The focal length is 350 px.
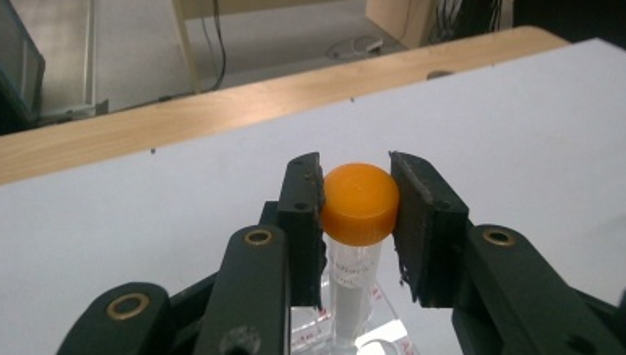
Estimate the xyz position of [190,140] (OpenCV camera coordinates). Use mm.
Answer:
(-111, -34, 320)

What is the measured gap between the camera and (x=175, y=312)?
0.214 feet

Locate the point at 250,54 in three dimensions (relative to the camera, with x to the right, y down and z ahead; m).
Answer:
(-0.328, -0.651, 1.863)

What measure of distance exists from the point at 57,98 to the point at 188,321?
6.239ft

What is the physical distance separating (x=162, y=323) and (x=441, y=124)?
0.334m

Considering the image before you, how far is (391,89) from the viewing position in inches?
15.17

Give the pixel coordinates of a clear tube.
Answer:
[351,287]

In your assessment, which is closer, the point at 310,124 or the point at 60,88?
the point at 310,124

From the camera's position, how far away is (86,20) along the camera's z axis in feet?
7.073

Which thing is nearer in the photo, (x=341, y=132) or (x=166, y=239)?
(x=166, y=239)

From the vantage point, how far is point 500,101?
376mm

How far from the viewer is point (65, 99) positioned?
155.6 centimetres

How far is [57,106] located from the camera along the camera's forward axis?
1521 mm

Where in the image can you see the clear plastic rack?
(333, 349)

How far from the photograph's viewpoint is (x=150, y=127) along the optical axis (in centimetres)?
36.2

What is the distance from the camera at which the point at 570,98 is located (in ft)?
1.261

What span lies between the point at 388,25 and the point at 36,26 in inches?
80.98

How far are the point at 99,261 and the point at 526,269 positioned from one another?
9.90 inches

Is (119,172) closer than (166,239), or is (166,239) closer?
(166,239)
